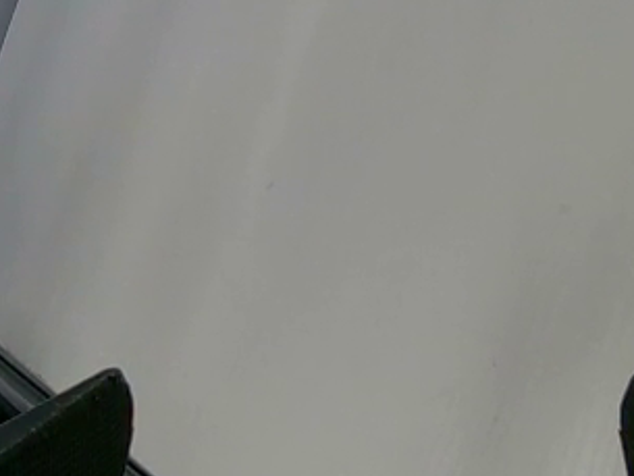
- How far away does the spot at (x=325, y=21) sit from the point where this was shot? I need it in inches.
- roughly 16.7in
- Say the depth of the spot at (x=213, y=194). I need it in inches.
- roughly 18.3in
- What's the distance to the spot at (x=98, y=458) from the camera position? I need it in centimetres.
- roughly 12.8cm
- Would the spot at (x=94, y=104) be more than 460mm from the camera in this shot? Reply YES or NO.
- YES
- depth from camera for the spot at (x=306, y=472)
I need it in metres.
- roughly 0.351m
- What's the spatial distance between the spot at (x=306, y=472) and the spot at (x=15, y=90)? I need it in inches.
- roughly 21.4in
